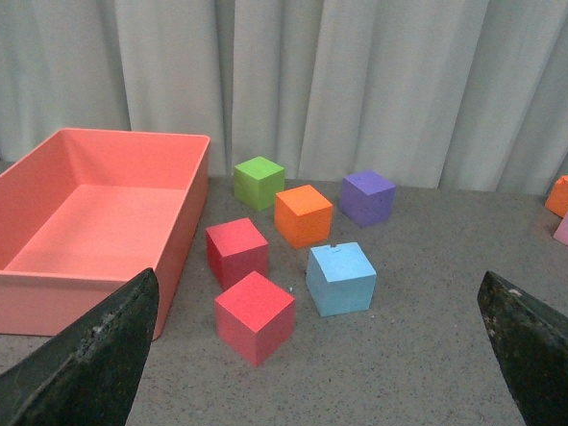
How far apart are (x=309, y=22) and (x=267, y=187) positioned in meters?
0.26

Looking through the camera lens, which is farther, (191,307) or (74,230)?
(74,230)

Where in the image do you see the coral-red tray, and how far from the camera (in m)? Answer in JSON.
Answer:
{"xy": [181, 217], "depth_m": 0.452}

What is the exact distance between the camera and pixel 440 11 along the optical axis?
0.56m

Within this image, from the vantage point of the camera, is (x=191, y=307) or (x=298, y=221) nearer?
(x=191, y=307)

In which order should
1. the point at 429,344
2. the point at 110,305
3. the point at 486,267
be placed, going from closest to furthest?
the point at 110,305, the point at 429,344, the point at 486,267

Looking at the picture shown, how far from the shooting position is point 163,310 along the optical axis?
1.343 feet

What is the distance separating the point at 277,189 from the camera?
2.077ft

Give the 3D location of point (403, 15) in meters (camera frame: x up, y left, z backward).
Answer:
(0.293, -0.177, -0.569)

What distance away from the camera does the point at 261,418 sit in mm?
343

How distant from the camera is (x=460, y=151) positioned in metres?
0.70

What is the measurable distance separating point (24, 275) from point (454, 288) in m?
0.49

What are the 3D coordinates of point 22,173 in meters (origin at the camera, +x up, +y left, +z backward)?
(0.053, 0.353, -0.509)

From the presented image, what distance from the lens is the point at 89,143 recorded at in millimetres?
613

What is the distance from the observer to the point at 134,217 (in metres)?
0.59

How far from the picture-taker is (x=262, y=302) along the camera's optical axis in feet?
1.26

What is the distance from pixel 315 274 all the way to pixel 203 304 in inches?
5.42

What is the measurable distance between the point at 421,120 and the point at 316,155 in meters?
0.18
